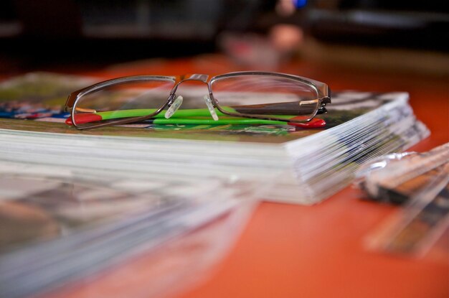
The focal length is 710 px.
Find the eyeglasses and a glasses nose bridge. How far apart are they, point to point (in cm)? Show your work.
Eyeglasses: at (219, 100), depth ≈ 35.8 cm
Glasses nose bridge: at (191, 78), depth ≈ 37.0 cm
Gap across the image ≈ 1.9 cm
Depth gap = 37.0 - 35.8 = 1.2 cm
Distance = sqrt(gap across the image^2 + depth gap^2) = sqrt(1.9^2 + 1.2^2) = 2.2 cm
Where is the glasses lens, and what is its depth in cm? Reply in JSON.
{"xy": [267, 96], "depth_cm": 37.5}
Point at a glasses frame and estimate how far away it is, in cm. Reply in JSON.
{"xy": [195, 77], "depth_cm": 37.2}
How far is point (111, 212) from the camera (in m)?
0.257
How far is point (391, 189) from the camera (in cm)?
28.5
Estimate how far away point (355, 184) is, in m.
0.300
